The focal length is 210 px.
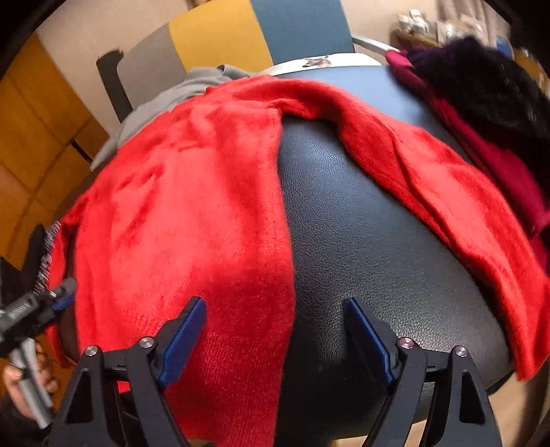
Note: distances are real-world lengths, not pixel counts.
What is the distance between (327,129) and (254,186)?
0.107 meters

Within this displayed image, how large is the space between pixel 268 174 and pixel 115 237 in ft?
0.521

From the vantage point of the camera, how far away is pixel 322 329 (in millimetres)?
106

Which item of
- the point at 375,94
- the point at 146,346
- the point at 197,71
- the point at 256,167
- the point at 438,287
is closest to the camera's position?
the point at 146,346

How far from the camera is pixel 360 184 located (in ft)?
0.480

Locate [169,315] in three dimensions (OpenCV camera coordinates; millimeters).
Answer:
(-66, 47, 115)

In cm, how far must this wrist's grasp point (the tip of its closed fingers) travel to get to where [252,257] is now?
3.0

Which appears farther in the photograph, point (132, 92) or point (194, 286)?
point (132, 92)

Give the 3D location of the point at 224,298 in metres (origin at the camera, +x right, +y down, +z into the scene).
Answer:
(-0.030, 0.035, 0.120)

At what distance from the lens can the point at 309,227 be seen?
0.459 ft

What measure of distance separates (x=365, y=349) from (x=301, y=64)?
760 millimetres

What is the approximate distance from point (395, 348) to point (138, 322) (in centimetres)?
14.9

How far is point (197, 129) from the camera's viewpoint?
22.6cm

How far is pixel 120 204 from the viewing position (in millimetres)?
190

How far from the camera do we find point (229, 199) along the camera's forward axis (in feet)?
0.525

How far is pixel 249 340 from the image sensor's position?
0.107 metres

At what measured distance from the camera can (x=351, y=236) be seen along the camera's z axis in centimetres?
12.8

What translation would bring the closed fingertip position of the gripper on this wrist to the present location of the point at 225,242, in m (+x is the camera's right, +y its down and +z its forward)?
(-0.034, -0.035, 0.011)

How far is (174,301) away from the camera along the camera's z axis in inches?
4.76

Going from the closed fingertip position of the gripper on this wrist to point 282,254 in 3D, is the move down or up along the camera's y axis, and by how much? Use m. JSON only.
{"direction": "up", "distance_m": 0.028}

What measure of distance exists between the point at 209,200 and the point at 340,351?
143 millimetres

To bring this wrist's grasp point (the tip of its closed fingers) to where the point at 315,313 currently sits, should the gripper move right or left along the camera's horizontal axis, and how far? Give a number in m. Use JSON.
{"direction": "right", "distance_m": 0.022}

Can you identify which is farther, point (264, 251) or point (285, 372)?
point (264, 251)

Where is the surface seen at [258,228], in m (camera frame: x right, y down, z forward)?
(-0.010, -0.007, 0.138)

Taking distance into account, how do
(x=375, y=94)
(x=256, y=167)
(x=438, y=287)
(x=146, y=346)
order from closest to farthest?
(x=146, y=346) < (x=438, y=287) < (x=256, y=167) < (x=375, y=94)

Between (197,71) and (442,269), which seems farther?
(197,71)

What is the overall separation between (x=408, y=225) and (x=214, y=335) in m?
0.140
